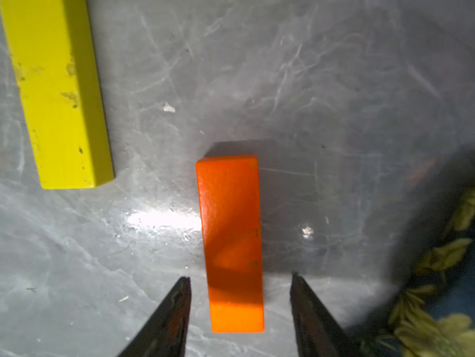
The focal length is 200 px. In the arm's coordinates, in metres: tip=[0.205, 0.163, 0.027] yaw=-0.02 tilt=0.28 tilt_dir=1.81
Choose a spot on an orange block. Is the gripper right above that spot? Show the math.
Orange block: at (230, 235)
Going straight down, the gripper lands at: (233, 288)
Error right in the picture ≈ -0.002 m
Error up in the picture ≈ 0.026 m
Picture right, in the arm's axes = (cos(yaw), sin(yaw)) = (cos(-0.02), sin(-0.02)) = (1.000, -0.020)
Picture up, in the arm's axes = (-sin(yaw), cos(yaw)) = (0.020, 1.000)
Move = error right · picture right + error up · picture up = -0.002 · (1.000, -0.020) + 0.026 · (0.020, 1.000) = (-0.001, 0.026) m
New position = tip + move = (0.205, 0.163) + (-0.001, 0.026) = (0.204, 0.189) m
Length of the move = √((-0.001)² + 0.026²) = 0.026 m
Lined up (within 0.02 m)? 0.026 ≥ 0.02, so no
